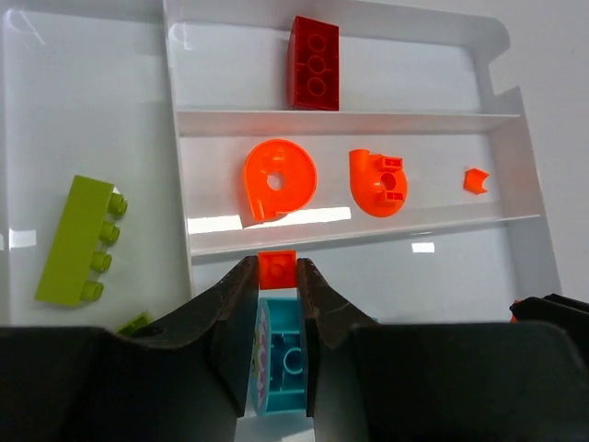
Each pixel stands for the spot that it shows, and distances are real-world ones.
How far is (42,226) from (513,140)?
0.34m

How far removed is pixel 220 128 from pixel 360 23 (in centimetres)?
13.6

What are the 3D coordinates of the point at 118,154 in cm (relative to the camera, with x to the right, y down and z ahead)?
(-10.7, -4.3, 21.5)

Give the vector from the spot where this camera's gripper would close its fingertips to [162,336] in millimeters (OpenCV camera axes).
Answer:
(-20, 5, -79)

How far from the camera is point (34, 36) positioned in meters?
0.21

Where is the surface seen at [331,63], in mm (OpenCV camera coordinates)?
(24, -109, 242)

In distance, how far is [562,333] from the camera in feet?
0.11

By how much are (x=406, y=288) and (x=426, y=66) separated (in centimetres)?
18.4

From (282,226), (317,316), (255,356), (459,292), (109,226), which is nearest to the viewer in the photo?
(317,316)

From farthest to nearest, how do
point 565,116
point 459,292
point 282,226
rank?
point 565,116 > point 459,292 > point 282,226

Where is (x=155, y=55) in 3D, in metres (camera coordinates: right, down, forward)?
(-0.091, -0.110, 0.230)

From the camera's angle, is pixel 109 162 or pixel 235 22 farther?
pixel 235 22

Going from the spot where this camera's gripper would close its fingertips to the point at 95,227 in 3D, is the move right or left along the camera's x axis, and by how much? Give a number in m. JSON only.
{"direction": "left", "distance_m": 0.094}

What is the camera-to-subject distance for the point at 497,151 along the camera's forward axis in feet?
0.99

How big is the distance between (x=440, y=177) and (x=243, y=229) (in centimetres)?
16.4

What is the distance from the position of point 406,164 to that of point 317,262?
10.7 cm

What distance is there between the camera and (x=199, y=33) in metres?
0.24

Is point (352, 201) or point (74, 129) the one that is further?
point (352, 201)

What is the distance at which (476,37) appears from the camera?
299mm

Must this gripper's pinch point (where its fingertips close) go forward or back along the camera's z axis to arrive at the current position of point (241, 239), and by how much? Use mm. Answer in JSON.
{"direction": "forward", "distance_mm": 79}

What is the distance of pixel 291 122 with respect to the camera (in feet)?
0.76

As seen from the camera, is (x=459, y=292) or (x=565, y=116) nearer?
(x=459, y=292)

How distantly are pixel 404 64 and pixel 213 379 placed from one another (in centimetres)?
29.3

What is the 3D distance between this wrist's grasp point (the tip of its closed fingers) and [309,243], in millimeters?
94

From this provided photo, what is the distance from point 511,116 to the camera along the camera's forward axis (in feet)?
0.91

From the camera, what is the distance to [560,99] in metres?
0.35

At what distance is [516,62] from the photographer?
33.6cm
